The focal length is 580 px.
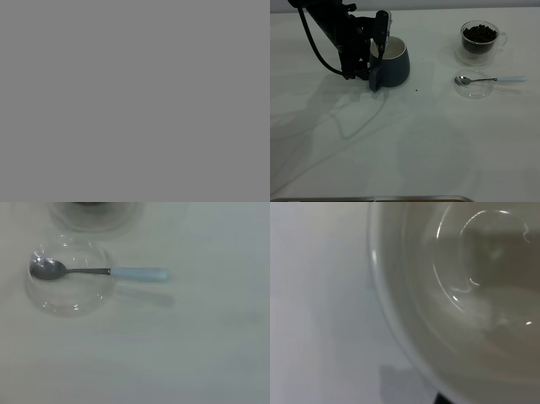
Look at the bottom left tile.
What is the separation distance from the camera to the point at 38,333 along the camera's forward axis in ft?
1.78

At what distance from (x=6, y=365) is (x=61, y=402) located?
6.3 cm

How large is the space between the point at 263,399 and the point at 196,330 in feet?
0.30

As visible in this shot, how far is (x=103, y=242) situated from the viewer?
59.9 cm

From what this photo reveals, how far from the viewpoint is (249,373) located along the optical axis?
19.89 inches

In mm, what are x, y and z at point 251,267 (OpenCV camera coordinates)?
(115, -36, 570)

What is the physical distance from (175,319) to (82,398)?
0.11 meters

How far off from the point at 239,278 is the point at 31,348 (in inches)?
8.17

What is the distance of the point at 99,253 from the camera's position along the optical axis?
0.59 m

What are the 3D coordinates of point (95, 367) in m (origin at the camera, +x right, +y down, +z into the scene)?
(-0.035, 0.057, 0.520)

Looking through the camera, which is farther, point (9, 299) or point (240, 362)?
point (9, 299)

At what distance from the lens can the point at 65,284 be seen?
57.3cm

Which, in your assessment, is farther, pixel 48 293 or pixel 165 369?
pixel 48 293

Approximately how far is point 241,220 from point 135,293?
0.14 meters

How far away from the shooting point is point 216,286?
560 mm

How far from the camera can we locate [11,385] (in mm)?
517

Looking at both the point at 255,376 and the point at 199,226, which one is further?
the point at 199,226

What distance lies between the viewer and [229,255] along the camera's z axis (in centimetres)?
57.9

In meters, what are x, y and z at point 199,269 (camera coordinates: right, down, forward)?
(0.063, -0.033, 0.572)

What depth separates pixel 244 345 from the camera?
20.53 inches

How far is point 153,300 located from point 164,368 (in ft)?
0.24
